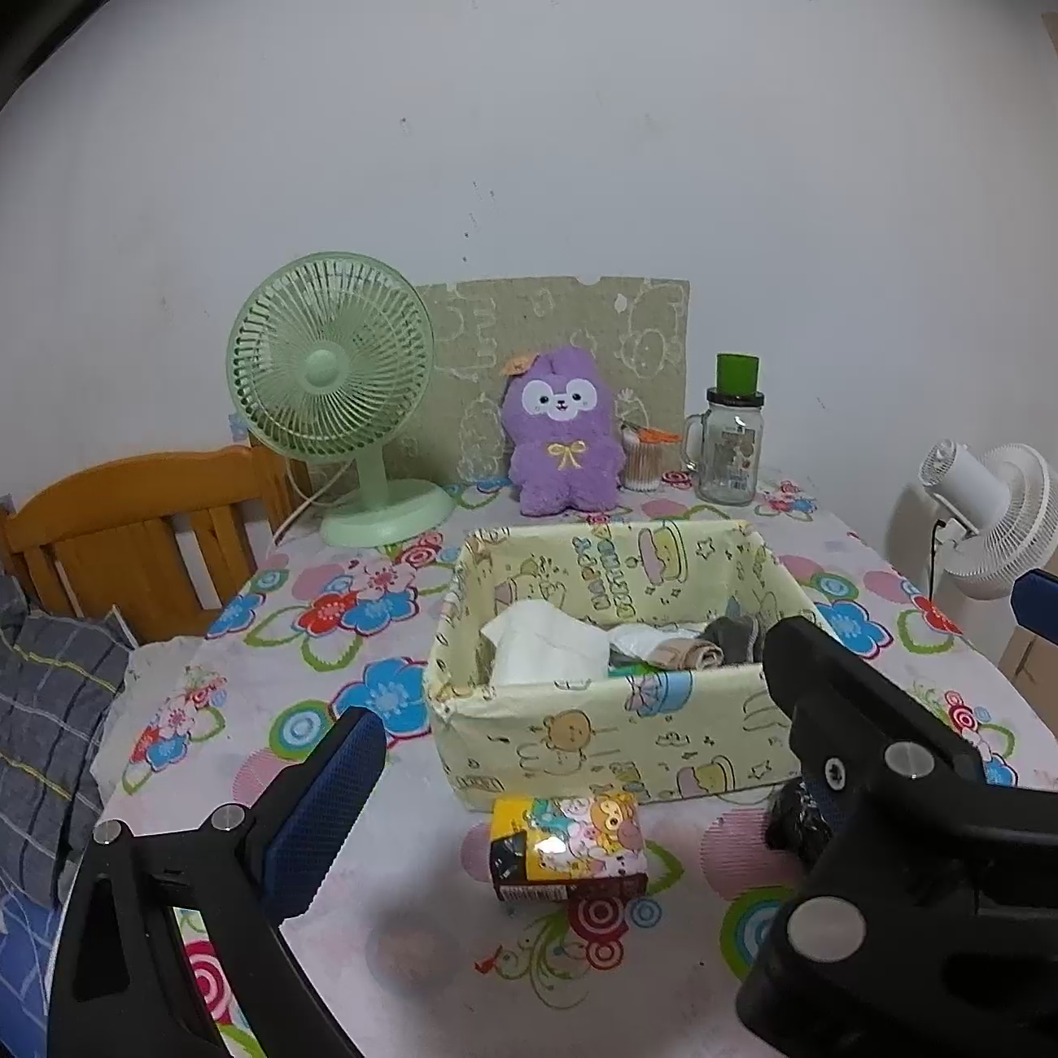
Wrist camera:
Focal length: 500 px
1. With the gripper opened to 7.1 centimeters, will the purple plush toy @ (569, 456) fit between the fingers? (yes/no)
no
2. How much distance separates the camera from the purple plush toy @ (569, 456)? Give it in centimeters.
55.9 centimeters
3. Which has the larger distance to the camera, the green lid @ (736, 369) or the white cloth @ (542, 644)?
the green lid
